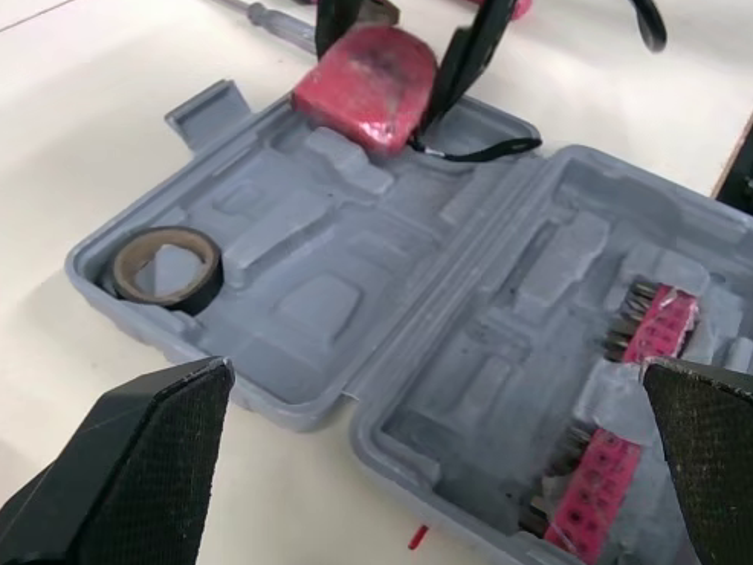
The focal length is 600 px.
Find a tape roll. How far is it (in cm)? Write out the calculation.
Location: (141, 248)
Edge pixels: (115, 254), (222, 279)
Size in pixels = √((222 - 115)² + (279 - 254)²) = 110 px
Real size ≈ 4.5 cm
Depth = focal length × real size / size in pixels = 600 × 4.5 / 110 = 24.5 cm
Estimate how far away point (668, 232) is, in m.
0.275
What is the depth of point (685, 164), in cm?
32.3
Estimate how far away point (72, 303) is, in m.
0.227
